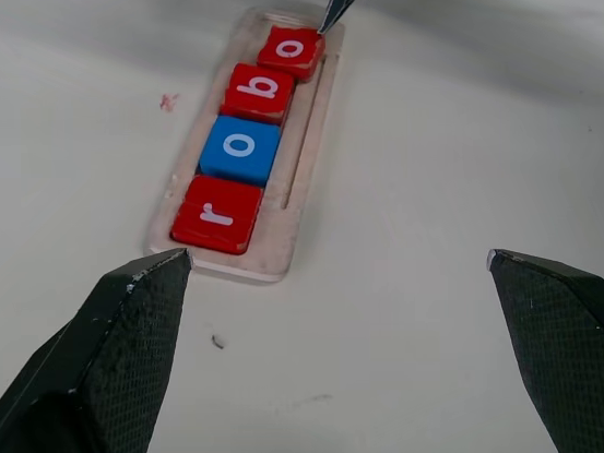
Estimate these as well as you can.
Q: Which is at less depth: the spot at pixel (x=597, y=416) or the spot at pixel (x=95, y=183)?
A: The spot at pixel (x=597, y=416)
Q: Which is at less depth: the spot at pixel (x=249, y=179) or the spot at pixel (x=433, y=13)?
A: The spot at pixel (x=249, y=179)
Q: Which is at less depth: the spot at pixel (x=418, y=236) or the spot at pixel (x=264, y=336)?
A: The spot at pixel (x=264, y=336)
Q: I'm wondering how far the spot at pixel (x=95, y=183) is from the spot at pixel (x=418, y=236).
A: 5.5 inches
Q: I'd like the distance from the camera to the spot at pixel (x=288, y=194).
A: 7.5 inches
